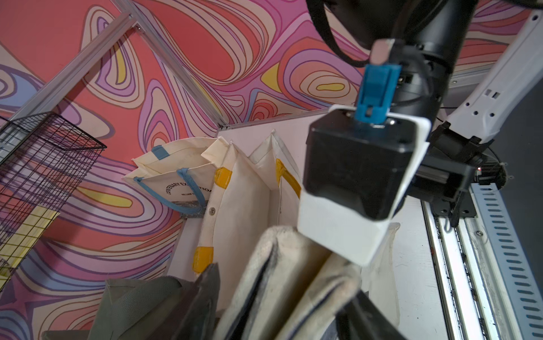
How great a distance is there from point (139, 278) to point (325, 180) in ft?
2.415

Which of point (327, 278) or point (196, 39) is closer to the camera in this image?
point (327, 278)

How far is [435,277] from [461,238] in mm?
93

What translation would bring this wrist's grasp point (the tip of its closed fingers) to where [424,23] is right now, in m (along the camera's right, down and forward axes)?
(0.094, -0.133, 0.022)

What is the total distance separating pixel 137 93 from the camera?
60.2 cm

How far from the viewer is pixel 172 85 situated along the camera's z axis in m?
0.714

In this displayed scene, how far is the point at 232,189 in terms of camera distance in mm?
414

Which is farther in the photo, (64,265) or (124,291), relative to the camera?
(64,265)

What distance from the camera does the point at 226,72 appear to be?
0.699m

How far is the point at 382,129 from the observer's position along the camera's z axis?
0.215 ft

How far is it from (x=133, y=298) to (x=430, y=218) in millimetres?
564

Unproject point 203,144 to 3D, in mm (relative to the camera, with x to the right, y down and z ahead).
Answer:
(-182, -56, 496)

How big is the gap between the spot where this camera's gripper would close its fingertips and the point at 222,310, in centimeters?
30.1

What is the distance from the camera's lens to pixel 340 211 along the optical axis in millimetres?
72

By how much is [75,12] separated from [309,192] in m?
0.744

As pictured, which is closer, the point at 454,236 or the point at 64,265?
the point at 454,236

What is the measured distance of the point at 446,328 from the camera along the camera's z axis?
1.105ft

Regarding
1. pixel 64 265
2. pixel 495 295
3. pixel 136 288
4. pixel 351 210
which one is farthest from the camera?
pixel 64 265

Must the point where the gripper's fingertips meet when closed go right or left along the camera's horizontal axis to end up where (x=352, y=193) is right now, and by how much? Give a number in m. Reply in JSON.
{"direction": "right", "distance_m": 0.028}

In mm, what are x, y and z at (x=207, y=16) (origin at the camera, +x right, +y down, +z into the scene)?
(-190, -410, 552)

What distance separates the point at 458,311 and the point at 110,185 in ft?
2.719

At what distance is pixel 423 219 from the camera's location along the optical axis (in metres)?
0.420

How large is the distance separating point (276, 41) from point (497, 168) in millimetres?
615

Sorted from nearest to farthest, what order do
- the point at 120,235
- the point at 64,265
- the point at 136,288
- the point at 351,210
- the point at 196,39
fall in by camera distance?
1. the point at 351,210
2. the point at 136,288
3. the point at 64,265
4. the point at 120,235
5. the point at 196,39

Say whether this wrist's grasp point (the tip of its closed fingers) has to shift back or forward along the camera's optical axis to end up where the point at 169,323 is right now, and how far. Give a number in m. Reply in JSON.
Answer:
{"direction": "back", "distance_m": 0.033}

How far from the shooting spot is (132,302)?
0.877 feet

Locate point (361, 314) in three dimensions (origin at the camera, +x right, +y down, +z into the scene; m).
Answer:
(0.029, 0.045, 0.062)
